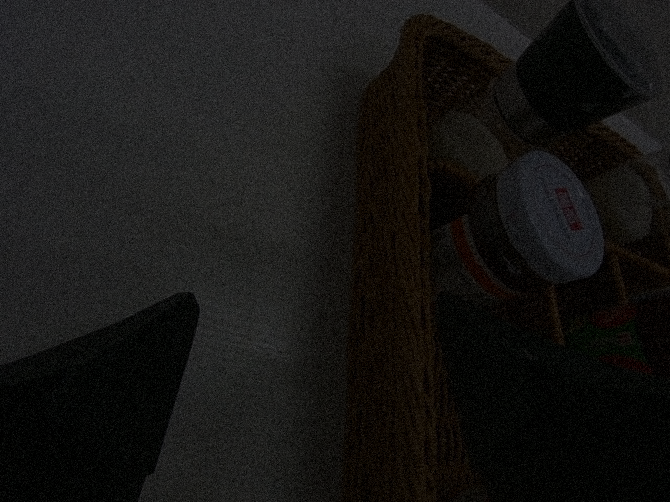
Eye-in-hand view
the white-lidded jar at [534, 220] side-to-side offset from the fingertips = right: 8.9 cm
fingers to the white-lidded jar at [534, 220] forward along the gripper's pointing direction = 3.5 cm
